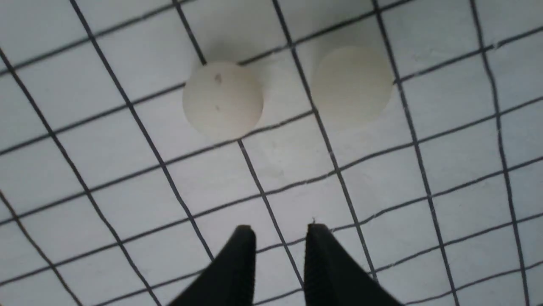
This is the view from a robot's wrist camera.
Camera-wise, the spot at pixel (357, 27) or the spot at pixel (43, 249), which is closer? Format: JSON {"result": "spot at pixel (357, 27)"}
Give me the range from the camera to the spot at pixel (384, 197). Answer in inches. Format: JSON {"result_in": 9.3}
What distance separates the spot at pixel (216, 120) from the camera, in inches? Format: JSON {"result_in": 7.8}
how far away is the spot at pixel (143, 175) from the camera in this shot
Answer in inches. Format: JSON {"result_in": 9.0}
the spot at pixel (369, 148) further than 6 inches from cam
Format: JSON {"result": true}
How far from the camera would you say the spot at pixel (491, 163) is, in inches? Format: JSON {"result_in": 9.1}
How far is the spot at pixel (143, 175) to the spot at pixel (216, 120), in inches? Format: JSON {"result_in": 2.5}
